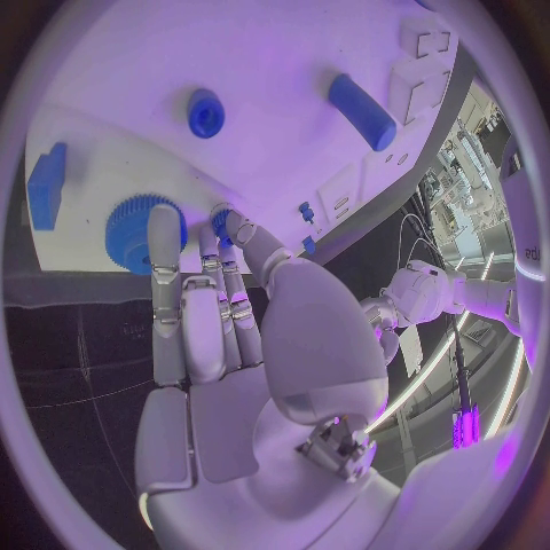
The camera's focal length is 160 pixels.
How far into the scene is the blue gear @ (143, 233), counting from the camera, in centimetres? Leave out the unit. 7.5
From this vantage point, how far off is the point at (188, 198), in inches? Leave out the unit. 3.8
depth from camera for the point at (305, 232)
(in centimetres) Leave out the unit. 25.5
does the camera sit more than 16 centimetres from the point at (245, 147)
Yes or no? No.
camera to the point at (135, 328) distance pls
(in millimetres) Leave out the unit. 454
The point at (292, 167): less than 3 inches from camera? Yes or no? No.
